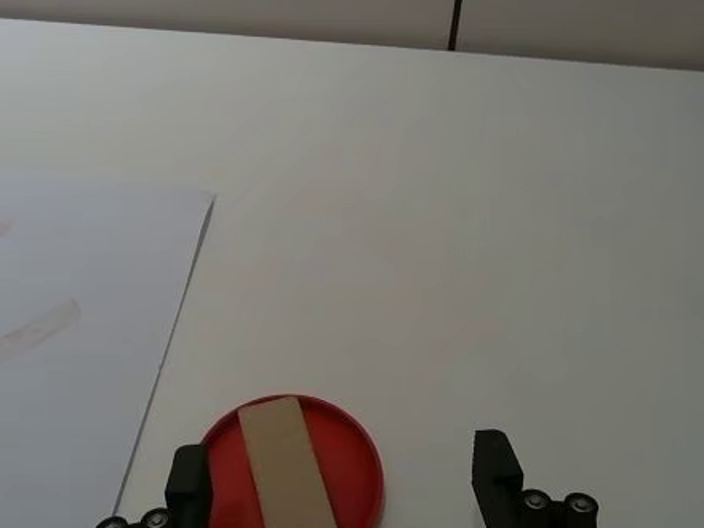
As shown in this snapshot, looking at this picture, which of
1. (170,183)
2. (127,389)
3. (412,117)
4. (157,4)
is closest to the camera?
(127,389)

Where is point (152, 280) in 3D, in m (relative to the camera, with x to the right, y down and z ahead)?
(-0.089, 0.008, 0.278)

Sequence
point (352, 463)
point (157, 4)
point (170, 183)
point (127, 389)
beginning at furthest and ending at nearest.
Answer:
point (157, 4), point (170, 183), point (127, 389), point (352, 463)

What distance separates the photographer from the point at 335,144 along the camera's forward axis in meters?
0.35

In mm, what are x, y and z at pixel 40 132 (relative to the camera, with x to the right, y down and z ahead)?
(-175, -74, 349)

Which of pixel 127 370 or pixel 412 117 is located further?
pixel 412 117

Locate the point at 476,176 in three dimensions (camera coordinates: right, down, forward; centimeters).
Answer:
(6.4, -4.5, 33.4)

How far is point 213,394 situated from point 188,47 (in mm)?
262

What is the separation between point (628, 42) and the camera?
1.312 feet

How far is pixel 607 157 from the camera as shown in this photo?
1.140ft

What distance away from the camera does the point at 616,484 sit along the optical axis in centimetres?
22.9

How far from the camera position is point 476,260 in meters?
0.30

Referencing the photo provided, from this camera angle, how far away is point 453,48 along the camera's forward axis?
1.370 ft

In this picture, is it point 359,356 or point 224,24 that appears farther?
point 224,24

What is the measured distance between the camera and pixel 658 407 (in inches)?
9.91

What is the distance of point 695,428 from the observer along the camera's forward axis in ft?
0.81

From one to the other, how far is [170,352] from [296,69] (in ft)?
0.71

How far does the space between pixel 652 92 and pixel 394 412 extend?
0.27 meters

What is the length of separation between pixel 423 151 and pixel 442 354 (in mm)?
129

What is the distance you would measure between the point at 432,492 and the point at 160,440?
0.10 metres

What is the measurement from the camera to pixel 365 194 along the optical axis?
1.060 ft

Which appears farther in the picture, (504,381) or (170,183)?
(170,183)

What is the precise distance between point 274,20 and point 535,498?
36.0cm
